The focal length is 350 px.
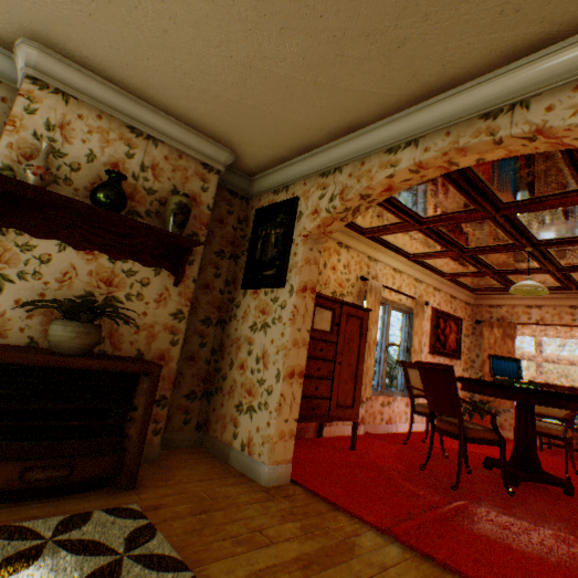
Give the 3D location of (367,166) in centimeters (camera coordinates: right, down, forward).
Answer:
(71, -112, 312)

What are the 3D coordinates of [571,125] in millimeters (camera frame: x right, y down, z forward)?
(1665, -964, 1980)

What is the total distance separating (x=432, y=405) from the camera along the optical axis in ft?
13.9

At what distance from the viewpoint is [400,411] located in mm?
6686

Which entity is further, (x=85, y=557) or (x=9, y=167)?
(x=9, y=167)

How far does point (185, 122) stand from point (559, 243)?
512 centimetres

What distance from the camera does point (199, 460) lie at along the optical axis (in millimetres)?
3601

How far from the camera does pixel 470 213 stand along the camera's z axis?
14.4 ft

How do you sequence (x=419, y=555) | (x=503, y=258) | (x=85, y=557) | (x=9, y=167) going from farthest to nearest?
(x=503, y=258), (x=9, y=167), (x=419, y=555), (x=85, y=557)

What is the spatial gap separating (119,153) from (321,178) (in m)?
1.92

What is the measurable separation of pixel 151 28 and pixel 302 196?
1936 mm

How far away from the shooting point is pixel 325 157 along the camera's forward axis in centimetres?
348

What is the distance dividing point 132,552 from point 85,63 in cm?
347

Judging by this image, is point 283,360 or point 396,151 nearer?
point 396,151

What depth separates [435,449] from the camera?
5.65 m

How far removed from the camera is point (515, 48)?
209 centimetres

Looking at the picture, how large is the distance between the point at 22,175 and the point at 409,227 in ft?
14.7

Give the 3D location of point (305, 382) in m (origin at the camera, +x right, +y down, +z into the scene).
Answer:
(0.20, 1.07, 4.16)

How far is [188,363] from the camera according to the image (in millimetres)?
3966

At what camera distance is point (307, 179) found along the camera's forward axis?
3.73m

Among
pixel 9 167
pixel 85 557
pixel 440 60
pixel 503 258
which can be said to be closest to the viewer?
pixel 85 557

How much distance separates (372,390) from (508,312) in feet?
14.6

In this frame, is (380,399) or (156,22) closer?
(156,22)
